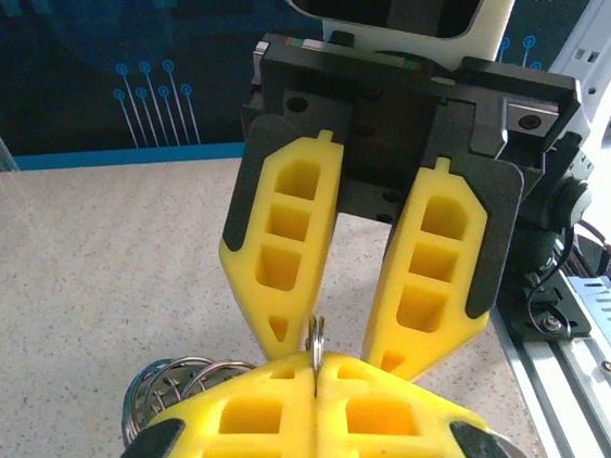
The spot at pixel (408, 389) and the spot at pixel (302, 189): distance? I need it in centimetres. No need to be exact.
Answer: Approx. 6 cm.
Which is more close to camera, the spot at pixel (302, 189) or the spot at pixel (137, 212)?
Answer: The spot at pixel (302, 189).
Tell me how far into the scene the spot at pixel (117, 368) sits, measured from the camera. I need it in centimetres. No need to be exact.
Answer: Approx. 39 cm.
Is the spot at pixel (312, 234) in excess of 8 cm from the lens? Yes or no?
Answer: Yes.
